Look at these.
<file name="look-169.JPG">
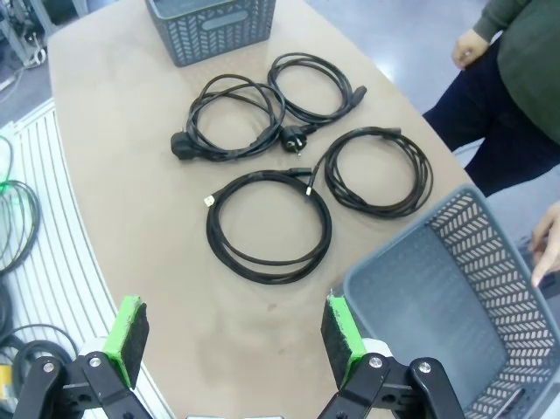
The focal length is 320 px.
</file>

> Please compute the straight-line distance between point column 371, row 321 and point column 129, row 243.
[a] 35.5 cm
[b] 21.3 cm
[a]
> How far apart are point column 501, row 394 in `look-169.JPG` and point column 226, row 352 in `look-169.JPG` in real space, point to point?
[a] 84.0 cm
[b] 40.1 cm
[b]
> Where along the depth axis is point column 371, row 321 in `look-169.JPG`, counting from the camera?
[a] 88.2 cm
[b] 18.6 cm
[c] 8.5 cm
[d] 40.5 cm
[d]
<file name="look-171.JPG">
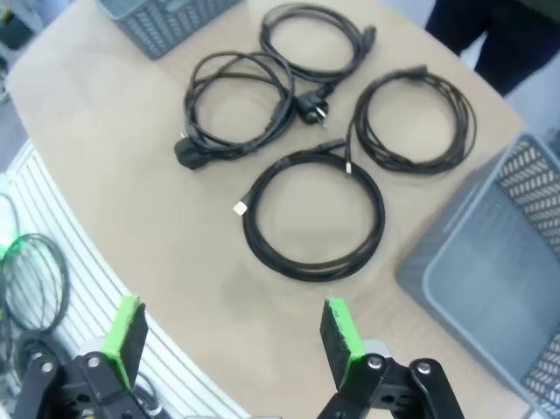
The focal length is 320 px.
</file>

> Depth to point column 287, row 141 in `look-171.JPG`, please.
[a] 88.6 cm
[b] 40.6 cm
[b]
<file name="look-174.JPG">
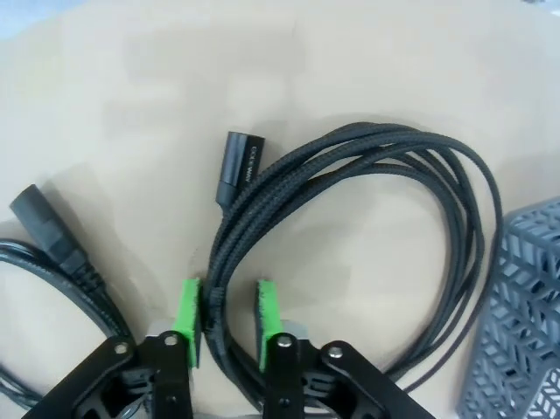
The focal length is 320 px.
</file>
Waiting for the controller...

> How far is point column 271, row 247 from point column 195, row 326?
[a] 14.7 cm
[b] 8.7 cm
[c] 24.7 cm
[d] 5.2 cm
[d]
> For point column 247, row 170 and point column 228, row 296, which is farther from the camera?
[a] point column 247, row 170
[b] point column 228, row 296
[b]
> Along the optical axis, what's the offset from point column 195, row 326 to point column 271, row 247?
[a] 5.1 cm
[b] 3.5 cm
[b]
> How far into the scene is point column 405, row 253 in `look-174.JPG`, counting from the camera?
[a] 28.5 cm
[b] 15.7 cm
[b]
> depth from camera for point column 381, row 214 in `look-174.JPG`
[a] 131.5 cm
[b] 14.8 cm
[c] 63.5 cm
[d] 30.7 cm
[b]
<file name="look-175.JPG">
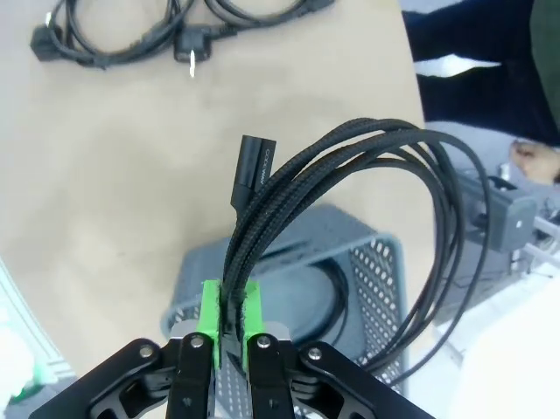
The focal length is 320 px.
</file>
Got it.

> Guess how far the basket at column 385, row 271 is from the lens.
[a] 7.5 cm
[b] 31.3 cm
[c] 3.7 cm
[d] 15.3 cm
[b]
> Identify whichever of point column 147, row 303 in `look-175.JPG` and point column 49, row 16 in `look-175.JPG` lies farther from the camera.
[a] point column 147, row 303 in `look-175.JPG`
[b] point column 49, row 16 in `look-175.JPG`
[a]
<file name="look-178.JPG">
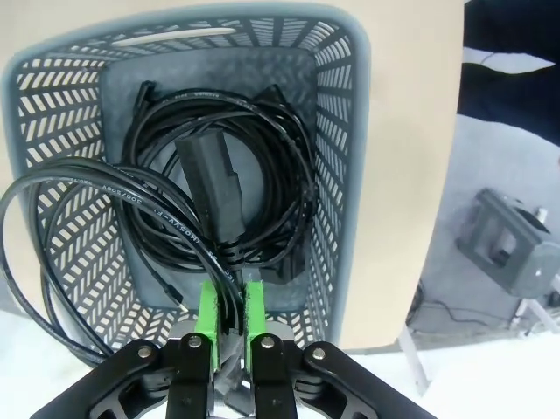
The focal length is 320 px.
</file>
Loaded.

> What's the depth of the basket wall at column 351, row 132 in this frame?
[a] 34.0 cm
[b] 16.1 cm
[b]
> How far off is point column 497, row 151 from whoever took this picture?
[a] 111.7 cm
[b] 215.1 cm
[a]
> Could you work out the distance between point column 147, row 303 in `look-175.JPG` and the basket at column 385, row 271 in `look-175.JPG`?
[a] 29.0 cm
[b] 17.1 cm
[a]
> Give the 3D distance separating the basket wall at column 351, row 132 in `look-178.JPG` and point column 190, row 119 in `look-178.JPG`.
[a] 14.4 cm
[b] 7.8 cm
[a]
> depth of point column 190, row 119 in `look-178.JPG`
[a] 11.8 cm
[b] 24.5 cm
[b]
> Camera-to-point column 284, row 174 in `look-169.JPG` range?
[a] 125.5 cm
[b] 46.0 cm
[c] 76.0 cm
[b]
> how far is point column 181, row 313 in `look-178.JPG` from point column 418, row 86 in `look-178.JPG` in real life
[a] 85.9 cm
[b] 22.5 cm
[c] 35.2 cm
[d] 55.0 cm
[c]
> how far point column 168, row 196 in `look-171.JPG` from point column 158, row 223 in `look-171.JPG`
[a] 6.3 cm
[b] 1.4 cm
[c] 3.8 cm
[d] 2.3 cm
[c]
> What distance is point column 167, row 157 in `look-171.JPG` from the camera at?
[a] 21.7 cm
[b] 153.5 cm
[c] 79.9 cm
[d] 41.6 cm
[d]
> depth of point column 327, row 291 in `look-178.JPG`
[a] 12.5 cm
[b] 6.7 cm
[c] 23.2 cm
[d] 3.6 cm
[c]
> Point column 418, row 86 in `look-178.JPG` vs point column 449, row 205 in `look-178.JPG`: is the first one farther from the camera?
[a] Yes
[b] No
[b]
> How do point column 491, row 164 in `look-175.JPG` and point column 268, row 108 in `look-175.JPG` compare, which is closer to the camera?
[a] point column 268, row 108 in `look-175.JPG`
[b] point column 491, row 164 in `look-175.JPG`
[a]
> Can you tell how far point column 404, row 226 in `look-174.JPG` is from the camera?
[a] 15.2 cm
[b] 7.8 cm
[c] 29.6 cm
[a]
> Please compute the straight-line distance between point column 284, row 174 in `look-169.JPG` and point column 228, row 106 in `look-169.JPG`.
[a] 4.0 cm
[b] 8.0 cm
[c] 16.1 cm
[c]
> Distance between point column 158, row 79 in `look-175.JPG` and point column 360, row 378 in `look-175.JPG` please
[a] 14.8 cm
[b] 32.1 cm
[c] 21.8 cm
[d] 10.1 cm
[b]
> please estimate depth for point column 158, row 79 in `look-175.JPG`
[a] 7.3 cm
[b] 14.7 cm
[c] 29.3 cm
[c]
